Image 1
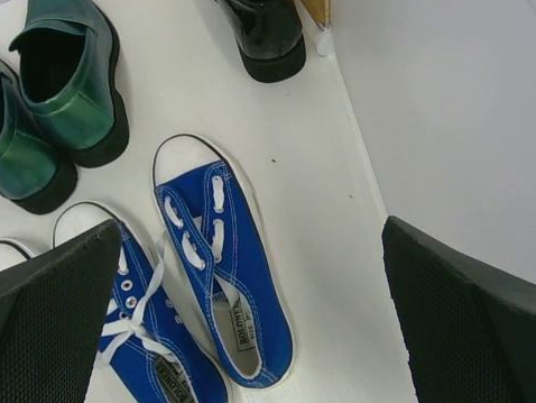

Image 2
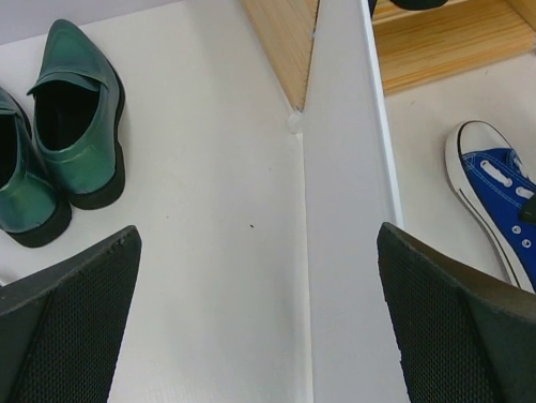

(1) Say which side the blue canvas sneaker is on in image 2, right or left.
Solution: right
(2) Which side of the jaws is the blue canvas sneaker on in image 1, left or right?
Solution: left
